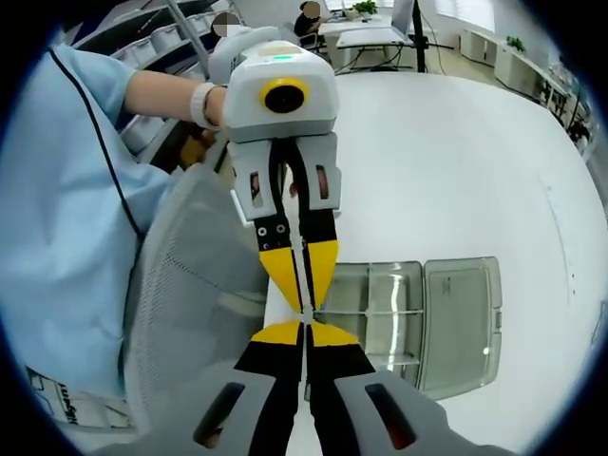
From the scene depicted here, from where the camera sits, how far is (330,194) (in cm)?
13.5

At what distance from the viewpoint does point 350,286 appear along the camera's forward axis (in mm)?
241

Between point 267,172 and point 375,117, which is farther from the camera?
point 375,117

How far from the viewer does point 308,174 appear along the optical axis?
0.135m

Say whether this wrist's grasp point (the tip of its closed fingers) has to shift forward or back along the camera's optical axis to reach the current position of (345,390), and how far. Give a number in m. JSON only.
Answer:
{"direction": "back", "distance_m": 0.078}

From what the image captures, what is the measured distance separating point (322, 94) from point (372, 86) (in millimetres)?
495

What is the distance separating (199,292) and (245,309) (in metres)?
0.081

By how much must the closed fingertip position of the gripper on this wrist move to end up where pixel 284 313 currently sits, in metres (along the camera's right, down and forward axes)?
(-0.031, 0.047, 0.124)

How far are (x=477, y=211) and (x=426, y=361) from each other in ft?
0.747

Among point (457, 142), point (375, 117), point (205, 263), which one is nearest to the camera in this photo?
point (205, 263)

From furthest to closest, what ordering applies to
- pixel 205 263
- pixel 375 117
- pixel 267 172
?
1. pixel 375 117
2. pixel 205 263
3. pixel 267 172

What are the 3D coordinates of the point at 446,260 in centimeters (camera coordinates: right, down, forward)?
(16.0, 3.2, 18.3)

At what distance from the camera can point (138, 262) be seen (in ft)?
0.580

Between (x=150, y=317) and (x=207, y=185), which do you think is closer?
(x=150, y=317)

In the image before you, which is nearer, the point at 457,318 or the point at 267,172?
the point at 267,172

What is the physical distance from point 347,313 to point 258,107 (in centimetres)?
22.9

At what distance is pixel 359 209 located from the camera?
0.929 ft

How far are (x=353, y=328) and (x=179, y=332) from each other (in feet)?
0.740

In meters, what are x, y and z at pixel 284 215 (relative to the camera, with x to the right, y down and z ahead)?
(-0.013, -0.011, 0.131)

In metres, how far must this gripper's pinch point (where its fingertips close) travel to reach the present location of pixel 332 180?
0.099

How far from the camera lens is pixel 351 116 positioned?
15.06 inches

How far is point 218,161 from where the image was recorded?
1644 millimetres

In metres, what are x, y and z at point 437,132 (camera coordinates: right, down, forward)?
(0.266, -0.199, 0.301)

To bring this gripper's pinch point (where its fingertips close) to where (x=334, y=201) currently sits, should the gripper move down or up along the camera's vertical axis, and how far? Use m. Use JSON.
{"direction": "up", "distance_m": 0.082}

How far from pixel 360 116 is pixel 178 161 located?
1452mm

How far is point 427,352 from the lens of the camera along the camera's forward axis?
0.153m

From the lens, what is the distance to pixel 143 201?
18.3cm
